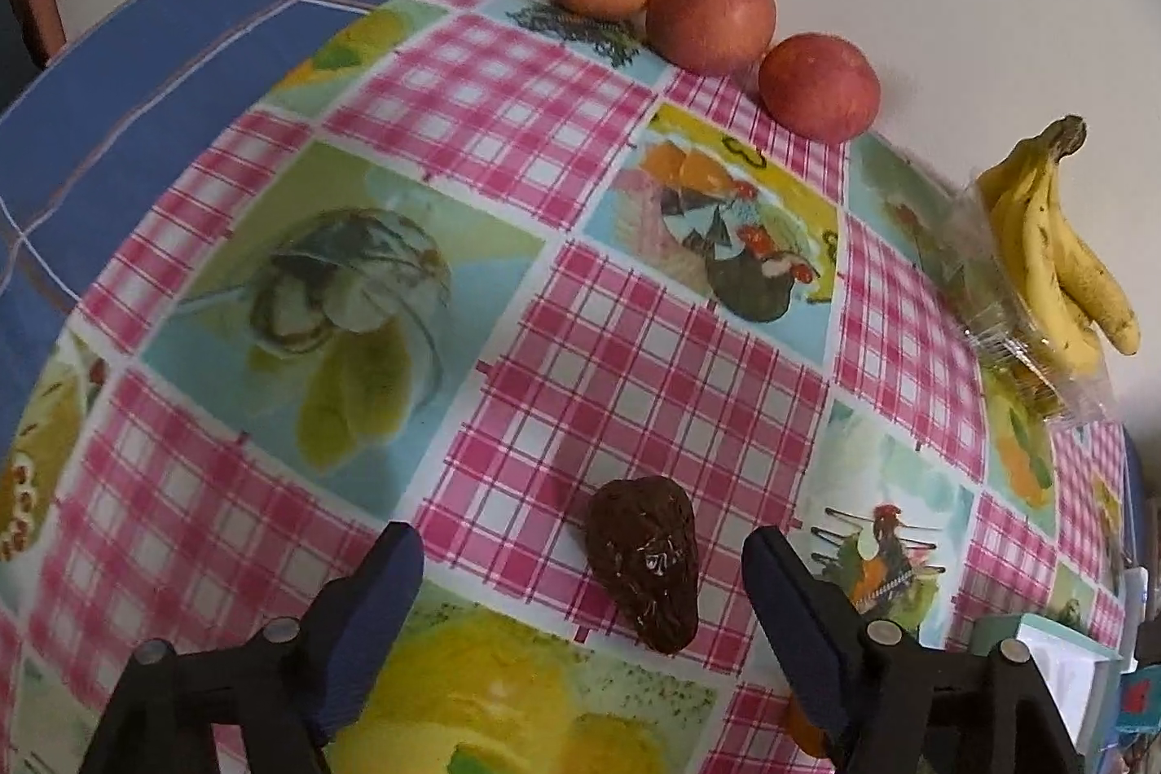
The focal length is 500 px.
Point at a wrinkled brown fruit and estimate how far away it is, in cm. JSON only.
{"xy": [640, 530], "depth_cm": 13.0}
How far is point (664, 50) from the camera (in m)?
0.245
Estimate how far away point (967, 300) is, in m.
0.228
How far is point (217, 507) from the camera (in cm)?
12.4
